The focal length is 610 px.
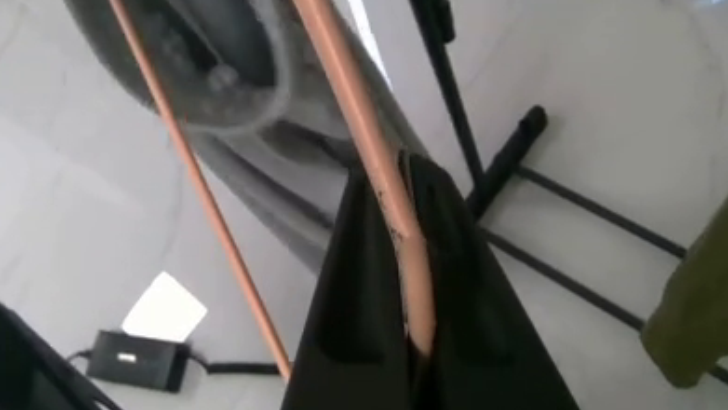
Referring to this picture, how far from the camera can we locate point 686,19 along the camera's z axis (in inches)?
47.21

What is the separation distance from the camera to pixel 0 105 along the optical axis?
172.3 centimetres

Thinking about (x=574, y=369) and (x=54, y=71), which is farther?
(x=54, y=71)

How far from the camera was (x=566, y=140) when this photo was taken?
3.872 ft

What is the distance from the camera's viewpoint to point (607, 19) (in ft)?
4.120

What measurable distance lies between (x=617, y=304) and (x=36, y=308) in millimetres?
1266

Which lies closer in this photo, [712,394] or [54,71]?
[712,394]

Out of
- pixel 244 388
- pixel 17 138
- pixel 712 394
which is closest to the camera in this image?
pixel 712 394

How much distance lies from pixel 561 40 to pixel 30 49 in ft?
4.995

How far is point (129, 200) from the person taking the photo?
1.434 m

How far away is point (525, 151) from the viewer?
3.919 feet

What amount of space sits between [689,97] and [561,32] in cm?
29.1

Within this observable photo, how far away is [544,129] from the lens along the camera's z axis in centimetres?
120.1

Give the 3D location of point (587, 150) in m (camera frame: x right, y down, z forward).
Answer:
(0.427, -0.106, 1.160)

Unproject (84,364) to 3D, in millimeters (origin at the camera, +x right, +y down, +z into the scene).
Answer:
(-603, 343, 1279)

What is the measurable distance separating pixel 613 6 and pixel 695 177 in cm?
41.7

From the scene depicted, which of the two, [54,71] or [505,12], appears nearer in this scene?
[505,12]

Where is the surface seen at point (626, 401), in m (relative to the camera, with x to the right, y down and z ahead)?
(0.423, 0.317, 0.987)

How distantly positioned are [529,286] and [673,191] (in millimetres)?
304

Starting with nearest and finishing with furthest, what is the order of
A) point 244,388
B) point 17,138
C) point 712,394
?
point 712,394 → point 244,388 → point 17,138

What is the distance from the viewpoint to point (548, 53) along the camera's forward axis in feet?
4.160

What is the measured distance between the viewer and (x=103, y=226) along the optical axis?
1.429 meters

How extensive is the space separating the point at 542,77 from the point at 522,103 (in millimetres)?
73
